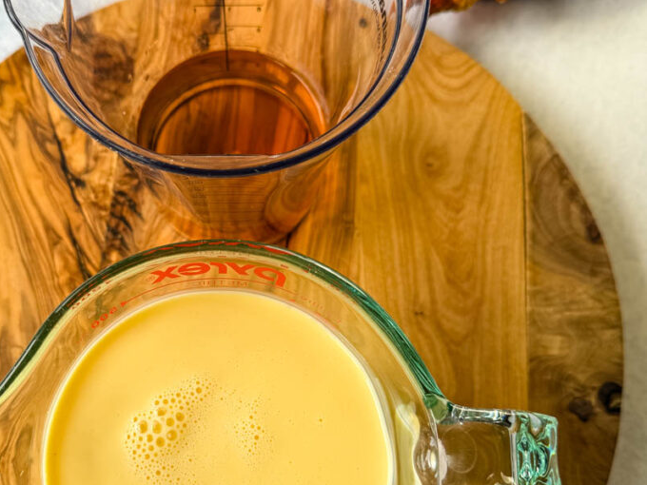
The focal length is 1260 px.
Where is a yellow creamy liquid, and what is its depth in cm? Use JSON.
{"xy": [220, 466], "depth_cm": 45.2}
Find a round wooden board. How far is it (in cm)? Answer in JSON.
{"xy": [380, 227], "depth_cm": 50.0}
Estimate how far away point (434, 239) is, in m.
0.499
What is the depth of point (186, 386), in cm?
45.6
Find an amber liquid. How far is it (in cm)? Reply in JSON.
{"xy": [230, 106], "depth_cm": 50.5}
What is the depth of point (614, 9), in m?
0.570
